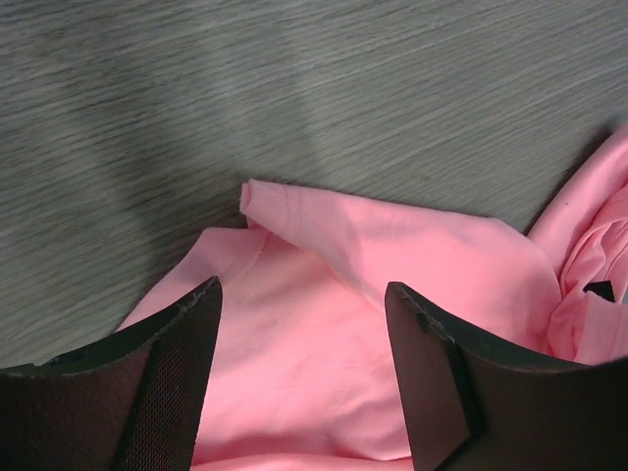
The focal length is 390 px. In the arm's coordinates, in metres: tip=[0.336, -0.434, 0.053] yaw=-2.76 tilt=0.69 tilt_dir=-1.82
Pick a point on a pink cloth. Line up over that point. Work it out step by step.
Pink cloth: at (301, 397)
Where the gripper would land: (282, 262)
Offset right in the image ~ 0.013 m
Offset up in the image ~ -0.087 m
Image right, in the arm's axes = (cos(yaw), sin(yaw)) = (cos(-2.76), sin(-2.76)) = (-0.928, -0.372)
Image up, in the arm's axes = (-sin(yaw), cos(yaw)) = (0.372, -0.928)
Move = offset right * image right + offset up * image up = 0.013 * (-0.928, -0.372) + (-0.087) * (0.372, -0.928) = (-0.044, 0.076) m
Target = tip + move = (0.336, -0.434) + (-0.044, 0.076) = (0.292, -0.358) m
Length of the move = sqrt((-0.044)**2 + 0.076**2) = 0.088 m
Lined up to begin with (within 0.02 m)? 0.088 >= 0.02, so no
